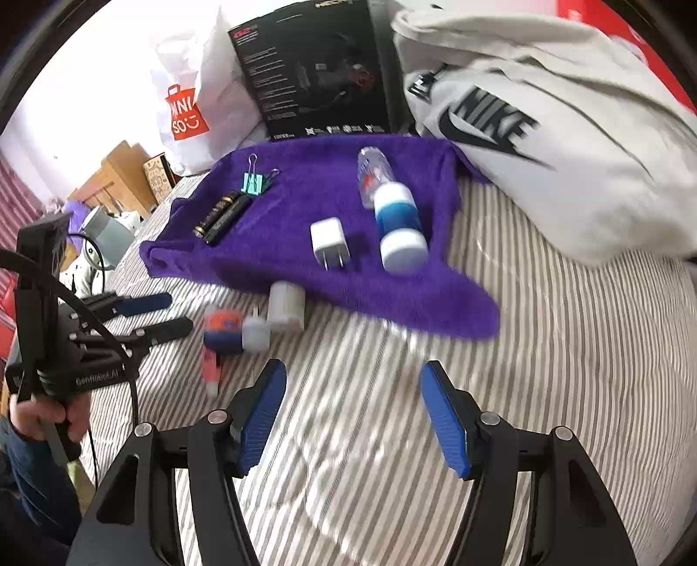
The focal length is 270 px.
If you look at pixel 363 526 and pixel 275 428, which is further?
pixel 275 428

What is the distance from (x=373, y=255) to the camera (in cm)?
22.7

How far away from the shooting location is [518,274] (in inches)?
7.64

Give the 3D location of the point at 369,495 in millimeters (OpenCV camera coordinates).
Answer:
(10, 126, 136)

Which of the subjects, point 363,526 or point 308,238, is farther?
point 308,238

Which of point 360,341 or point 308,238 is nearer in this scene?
point 360,341

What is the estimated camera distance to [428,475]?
0.14 meters

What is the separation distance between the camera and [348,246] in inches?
9.33

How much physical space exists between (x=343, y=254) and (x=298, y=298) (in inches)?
2.09

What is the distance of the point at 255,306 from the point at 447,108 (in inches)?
11.00

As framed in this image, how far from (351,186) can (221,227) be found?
0.519 feet

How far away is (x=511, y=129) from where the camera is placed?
16.6 cm

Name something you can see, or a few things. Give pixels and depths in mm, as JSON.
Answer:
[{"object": "purple towel", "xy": [305, 205], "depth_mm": 280}, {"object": "charger", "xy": [329, 240], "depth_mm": 210}, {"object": "black bar", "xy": [229, 220], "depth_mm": 288}, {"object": "bottle", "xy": [394, 218], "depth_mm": 198}, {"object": "green clip", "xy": [255, 184], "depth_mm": 308}, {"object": "striped bed", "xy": [545, 370], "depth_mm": 151}]

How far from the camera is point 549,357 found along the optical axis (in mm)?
155

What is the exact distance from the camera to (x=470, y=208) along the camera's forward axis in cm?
24.1

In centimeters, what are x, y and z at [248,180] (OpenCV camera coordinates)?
(-14.0, -15.4, 31.3)

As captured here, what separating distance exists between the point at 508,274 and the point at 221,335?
24.0 cm

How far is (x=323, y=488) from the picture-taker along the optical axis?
0.14 meters
